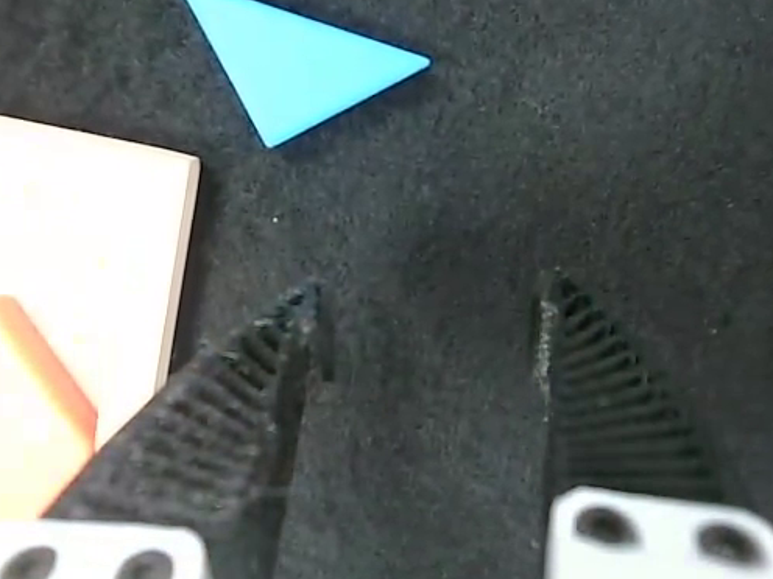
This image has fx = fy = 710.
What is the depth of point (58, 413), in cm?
13.8
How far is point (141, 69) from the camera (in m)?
0.138
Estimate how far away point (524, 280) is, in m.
0.145
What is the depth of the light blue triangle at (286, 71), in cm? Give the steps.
Actual size: about 2.4 cm
Endpoints: (263, 142), (305, 16)
Size in pixels = sqrt((305 - 263)^2 + (142 - 16)^2) = 133 px
Depth = focal length * actual size / size in pixels = 710 * 2.4 / 133 = 12.8 cm
